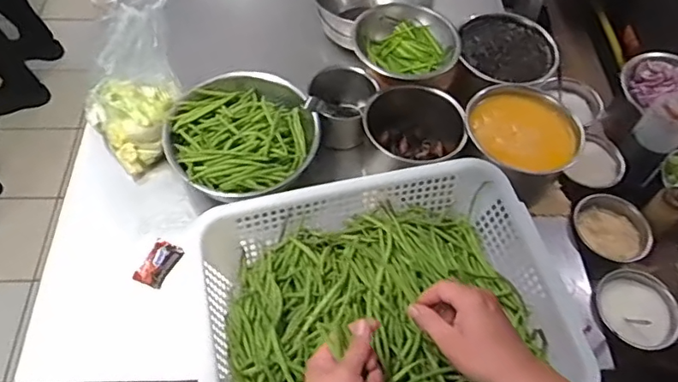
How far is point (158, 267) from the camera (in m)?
0.766
